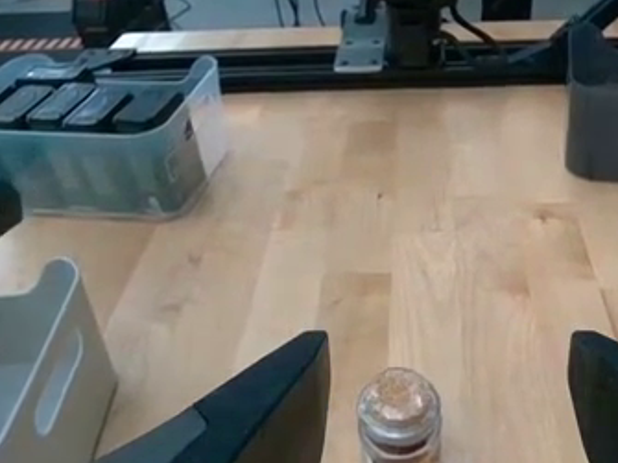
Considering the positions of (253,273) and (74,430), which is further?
(253,273)

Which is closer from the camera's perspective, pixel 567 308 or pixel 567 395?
pixel 567 395

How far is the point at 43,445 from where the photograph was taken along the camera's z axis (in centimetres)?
28.2

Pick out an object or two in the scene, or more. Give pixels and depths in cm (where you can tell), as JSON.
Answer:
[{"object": "clear bin", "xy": [74, 142]}, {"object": "tan-topped jar", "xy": [401, 432], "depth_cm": 25.9}]

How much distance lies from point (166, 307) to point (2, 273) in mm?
141

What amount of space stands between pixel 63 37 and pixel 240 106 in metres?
2.99

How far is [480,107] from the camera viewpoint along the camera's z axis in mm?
581

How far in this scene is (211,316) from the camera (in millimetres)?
407

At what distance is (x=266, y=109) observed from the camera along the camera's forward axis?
627mm

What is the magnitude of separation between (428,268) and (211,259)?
0.16m

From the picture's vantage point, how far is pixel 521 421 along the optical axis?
30.9 centimetres

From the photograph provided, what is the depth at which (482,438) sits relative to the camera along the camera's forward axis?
30.5cm

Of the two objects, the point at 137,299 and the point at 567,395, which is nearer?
the point at 567,395

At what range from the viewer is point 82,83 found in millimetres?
509

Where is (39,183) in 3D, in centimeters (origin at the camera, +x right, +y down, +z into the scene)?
(-20.9, -3.7, 50.5)

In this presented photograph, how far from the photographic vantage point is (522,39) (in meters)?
0.64

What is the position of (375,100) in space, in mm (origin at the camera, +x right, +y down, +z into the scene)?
(70, -134, 619)

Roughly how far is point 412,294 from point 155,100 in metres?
0.25
